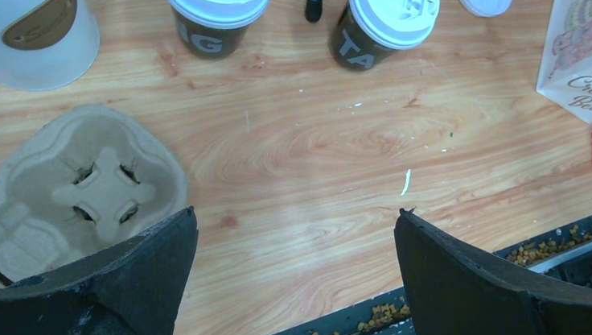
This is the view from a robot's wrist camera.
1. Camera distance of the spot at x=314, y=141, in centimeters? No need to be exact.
38 cm
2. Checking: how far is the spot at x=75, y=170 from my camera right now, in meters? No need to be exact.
0.26 m
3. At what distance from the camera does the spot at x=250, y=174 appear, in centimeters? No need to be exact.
35 cm
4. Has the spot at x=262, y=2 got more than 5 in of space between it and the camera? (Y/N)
Y
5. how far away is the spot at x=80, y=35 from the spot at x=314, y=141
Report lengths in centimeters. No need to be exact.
23 cm
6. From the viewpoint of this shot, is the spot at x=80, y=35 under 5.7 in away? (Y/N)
N
